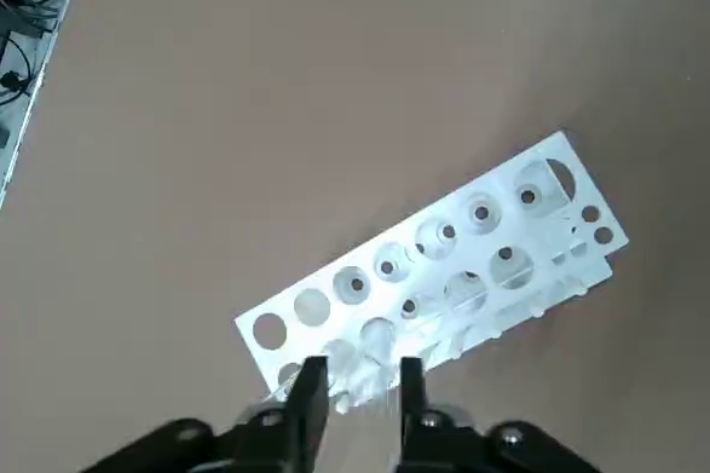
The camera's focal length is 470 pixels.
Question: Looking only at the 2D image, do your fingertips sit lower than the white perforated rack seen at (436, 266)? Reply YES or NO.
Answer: YES

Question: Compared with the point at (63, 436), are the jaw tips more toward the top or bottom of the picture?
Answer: top

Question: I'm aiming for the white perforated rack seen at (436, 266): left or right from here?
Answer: right

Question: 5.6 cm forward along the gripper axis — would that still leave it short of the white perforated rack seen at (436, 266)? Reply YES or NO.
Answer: YES

